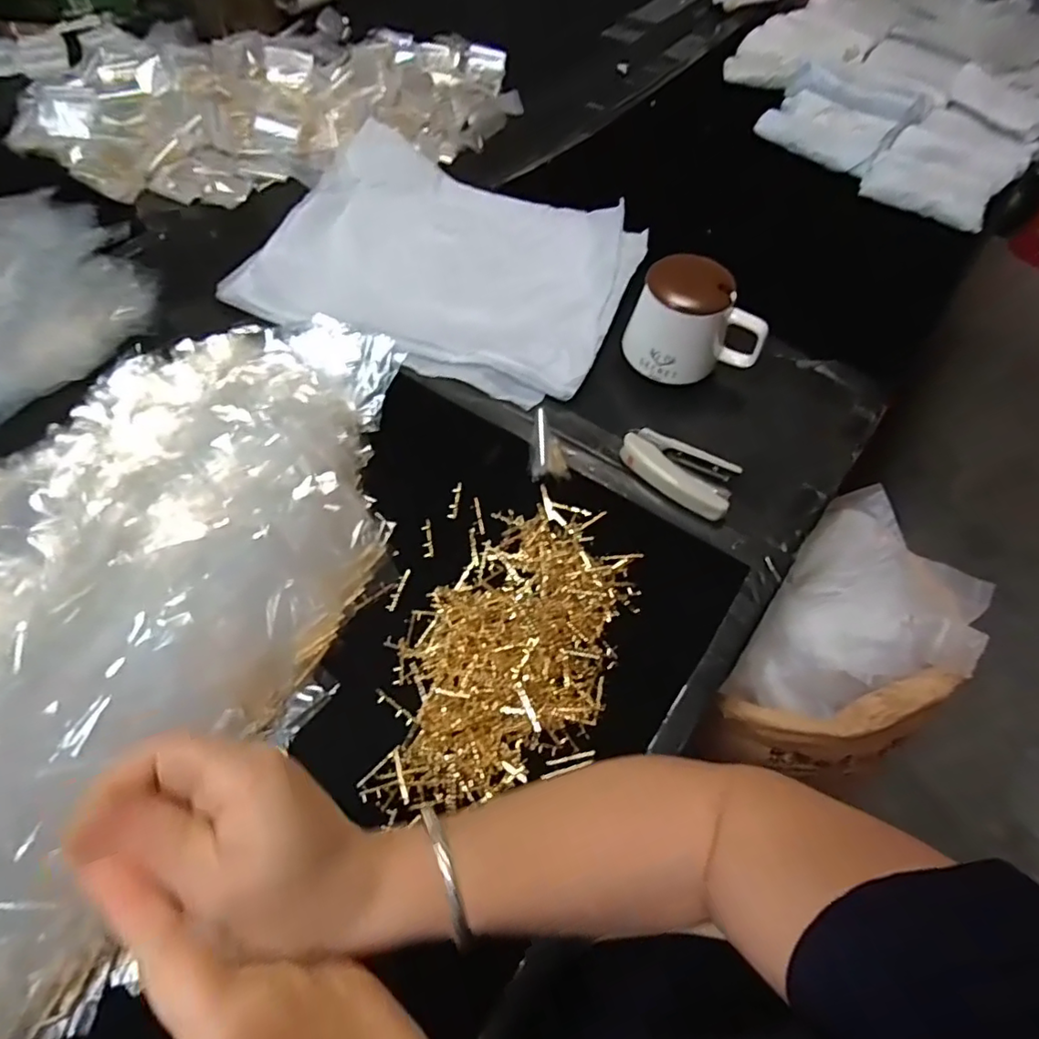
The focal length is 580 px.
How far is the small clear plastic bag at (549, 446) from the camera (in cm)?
48.7
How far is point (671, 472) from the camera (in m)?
0.48
